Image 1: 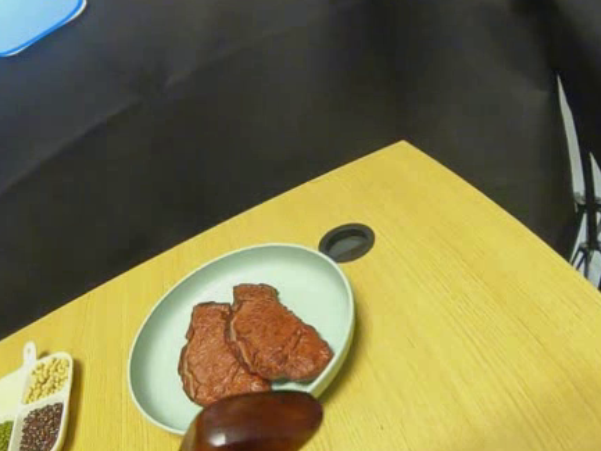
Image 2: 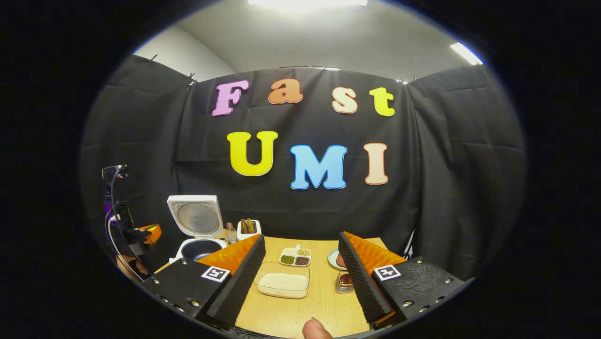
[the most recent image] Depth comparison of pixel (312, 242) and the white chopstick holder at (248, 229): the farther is pixel (312, 242).
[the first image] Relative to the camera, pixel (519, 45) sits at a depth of 21.1 inches.
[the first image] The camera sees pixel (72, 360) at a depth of 16.8 inches.
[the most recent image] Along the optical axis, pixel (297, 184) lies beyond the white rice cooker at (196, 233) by 16.1 inches.
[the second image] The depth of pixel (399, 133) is 35.2 inches.
